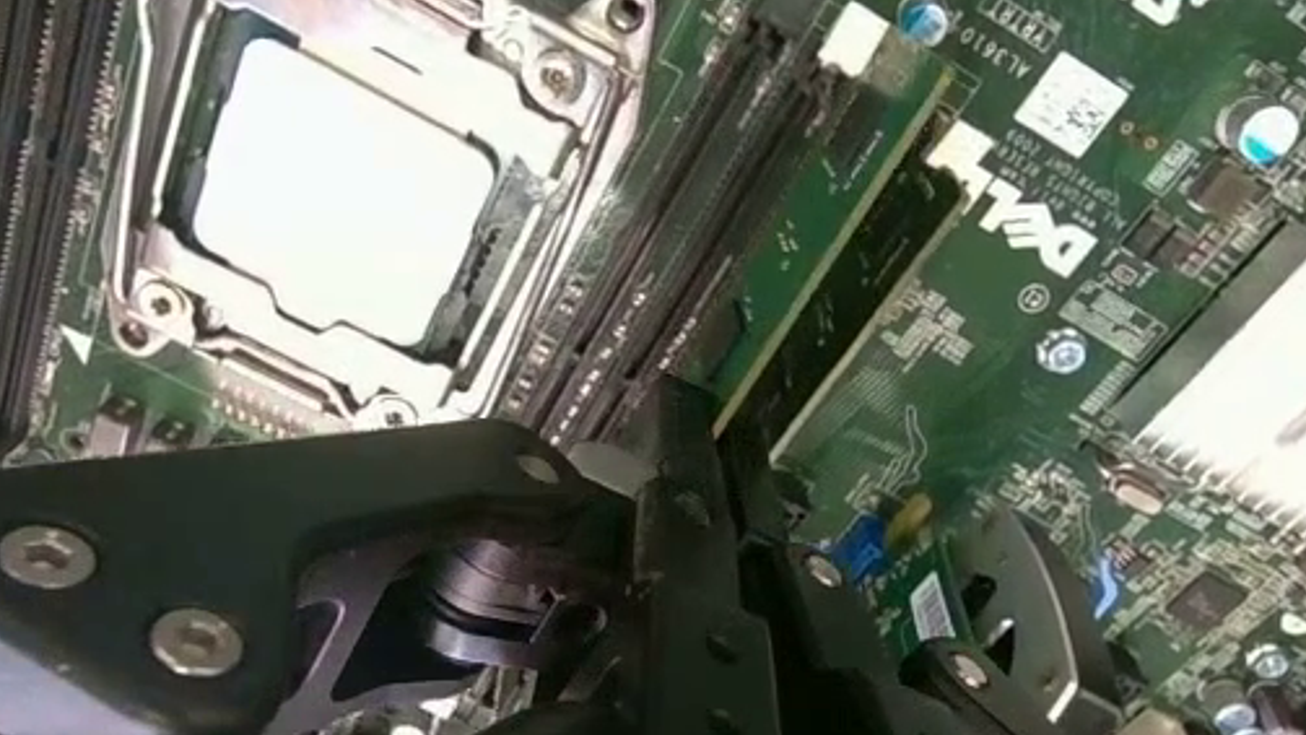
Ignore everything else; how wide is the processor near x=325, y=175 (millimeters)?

Around 44 millimeters

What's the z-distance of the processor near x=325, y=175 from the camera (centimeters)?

Around 16.7 centimeters

